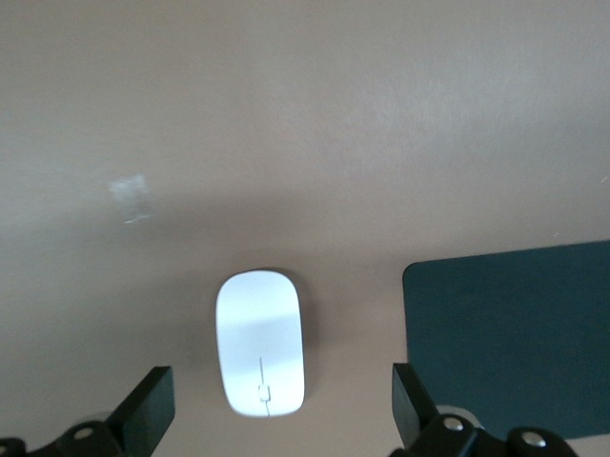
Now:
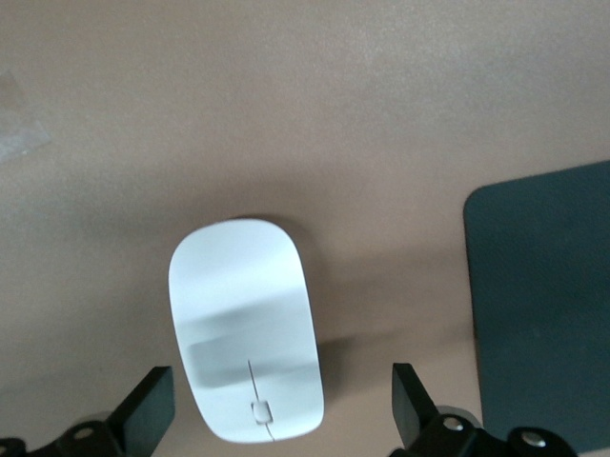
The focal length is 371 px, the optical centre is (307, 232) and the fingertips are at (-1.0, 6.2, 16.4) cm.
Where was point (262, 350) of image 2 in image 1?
[270, 351]
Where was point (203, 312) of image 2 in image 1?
[236, 324]
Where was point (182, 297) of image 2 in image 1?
[224, 314]
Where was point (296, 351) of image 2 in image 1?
[291, 354]
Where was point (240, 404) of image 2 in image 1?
[251, 386]
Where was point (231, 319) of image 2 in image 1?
[252, 330]
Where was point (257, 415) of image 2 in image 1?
[261, 395]
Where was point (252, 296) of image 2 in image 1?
[266, 317]
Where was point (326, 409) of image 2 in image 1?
[305, 396]
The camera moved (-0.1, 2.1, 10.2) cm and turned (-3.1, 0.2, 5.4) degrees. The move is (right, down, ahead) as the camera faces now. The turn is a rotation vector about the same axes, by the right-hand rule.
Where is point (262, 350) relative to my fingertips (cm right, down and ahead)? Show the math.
Match in image 1: (270, 351)
Lens distortion: small, but the shift is too small to rely on once the turn is undone
Estimated depth ≈ 15.7 cm
Right of the camera = (x − centre x) × depth ÷ focal length = (262 − 307) × 15.7 ÷ 371 = -1.9 cm
Down from the camera = (y − centre y) × depth ÷ focal length = (350 − 232) × 15.7 ÷ 371 = 5.0 cm
Offset = (right, down, depth) − fingertips = (-1.9, 5.0, 15.7) − (-1.0, 6.2, 16.4) = (-0.9, -1.2, -0.7) cm
If I closed now, would that point be between the fingertips? maybe
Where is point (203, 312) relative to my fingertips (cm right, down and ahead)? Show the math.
Match in image 1: (236, 324)
Lens distortion: small
Corrected for the turn = (236, 324) rotated by (3.1, -0.2, -5.4) degrees = (243, 309)
Parallax in x = 243 − 203 = 40 px
Pixels from centre = 243 − 307 = -64 px
Depth = (focal length × move right − pixels from centre × move ahead) ÷ parallax = (371 × (-0.1) − (-64) × 10.2) ÷ 40 = (-37.1 − (-652.8)) ÷ 40 = 615.7 ÷ 40 = 15.4 cm
Right of the camera = (x − centre x) × depth ÷ focal length = (203 − 307) × 15.4 ÷ 371 = -4.3 cm
Down from the camera = (y − centre y) × depth ÷ focal length = (312 − 232) × 15.4 ÷ 371 = 3.3 cm
Offset = (right, down, depth) − fingertips = (-4.3, 3.3, 15.4) − (-1.0, 6.2, 16.4) = (-3.3, -2.9, -1.0) cm
If I closed now, would that point be between the fingertips? no
